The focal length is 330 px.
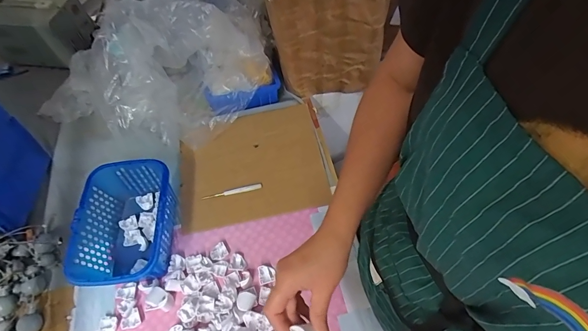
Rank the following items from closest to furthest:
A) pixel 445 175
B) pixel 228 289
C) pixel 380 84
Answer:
pixel 445 175
pixel 380 84
pixel 228 289

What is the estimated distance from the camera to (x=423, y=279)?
14.70 inches

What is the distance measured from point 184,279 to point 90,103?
53.2cm

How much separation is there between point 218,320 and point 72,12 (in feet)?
2.803

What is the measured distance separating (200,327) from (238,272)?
109 millimetres

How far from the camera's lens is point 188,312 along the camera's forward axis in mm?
572

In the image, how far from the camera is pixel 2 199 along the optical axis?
754 mm

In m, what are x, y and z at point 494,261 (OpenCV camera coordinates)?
(0.134, 0.065, 0.223)

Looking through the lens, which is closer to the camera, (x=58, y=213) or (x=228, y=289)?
(x=228, y=289)

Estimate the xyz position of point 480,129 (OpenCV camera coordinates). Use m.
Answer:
(0.122, -0.023, 0.217)

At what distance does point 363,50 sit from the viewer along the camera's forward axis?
768 mm

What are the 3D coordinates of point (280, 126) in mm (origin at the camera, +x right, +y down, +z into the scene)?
(-30, -92, 777)

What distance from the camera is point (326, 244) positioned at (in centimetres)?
37.3

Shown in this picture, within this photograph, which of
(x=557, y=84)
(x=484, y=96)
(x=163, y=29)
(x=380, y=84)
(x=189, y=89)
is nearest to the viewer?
(x=557, y=84)

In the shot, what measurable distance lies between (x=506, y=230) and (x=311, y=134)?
0.569 m

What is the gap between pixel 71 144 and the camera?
2.592 ft

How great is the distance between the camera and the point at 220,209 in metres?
0.709

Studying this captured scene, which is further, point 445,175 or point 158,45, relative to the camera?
point 158,45

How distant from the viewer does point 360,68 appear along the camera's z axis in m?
0.818

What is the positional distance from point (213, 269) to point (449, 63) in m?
0.537

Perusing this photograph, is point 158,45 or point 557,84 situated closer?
point 557,84

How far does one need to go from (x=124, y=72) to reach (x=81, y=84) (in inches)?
7.27

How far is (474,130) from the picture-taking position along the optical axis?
22.1cm
